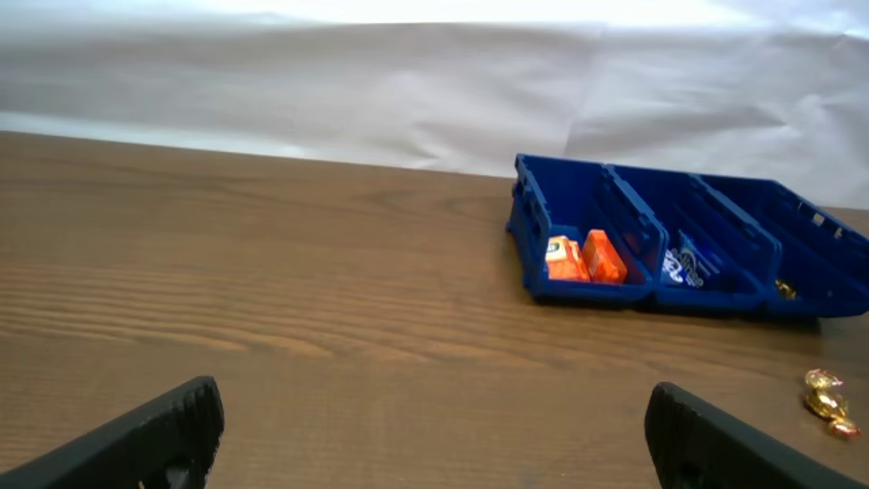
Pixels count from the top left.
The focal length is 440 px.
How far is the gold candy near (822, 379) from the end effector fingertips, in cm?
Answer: 38.9 cm
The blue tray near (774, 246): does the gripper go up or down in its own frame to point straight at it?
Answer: down
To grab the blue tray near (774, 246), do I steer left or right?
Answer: right
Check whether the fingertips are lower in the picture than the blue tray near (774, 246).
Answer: yes
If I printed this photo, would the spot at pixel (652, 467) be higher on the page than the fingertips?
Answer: no
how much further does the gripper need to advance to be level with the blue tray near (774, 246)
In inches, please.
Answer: 10.8 in
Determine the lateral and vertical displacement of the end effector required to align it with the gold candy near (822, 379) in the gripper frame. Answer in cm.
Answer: right 29.0 cm; down 16.5 cm
